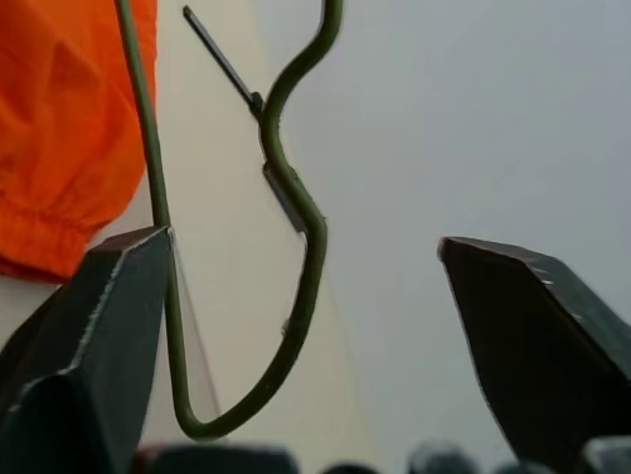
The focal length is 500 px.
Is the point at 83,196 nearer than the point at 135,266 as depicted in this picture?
No

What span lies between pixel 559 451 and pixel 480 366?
0.86 inches

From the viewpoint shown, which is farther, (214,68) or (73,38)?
(214,68)

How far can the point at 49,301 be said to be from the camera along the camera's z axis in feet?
0.223

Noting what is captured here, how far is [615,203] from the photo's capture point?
63.9cm

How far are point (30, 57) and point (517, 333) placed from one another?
262 millimetres

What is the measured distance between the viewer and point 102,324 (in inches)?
2.47

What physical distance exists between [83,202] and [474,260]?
23.2cm

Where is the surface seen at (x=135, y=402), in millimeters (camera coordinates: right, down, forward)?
(-27, 25, 75)

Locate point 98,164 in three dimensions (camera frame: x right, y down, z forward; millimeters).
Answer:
(-128, -43, 284)

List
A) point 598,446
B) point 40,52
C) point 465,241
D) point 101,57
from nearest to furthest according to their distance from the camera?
point 598,446 < point 465,241 < point 40,52 < point 101,57

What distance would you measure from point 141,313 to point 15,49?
0.227 meters

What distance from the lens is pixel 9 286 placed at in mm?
239

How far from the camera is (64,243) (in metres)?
0.246

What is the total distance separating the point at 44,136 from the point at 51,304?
0.226 metres

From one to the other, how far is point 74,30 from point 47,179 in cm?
10.3

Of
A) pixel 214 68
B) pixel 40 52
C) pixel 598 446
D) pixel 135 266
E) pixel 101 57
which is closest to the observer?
pixel 598 446

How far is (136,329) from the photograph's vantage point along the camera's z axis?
0.076m

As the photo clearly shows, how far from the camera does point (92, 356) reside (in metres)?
0.060

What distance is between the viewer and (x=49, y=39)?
0.818 ft

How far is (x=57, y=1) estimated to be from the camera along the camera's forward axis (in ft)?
0.944

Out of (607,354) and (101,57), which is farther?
(101,57)

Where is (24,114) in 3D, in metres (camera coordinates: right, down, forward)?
(-0.147, -0.062, 0.237)
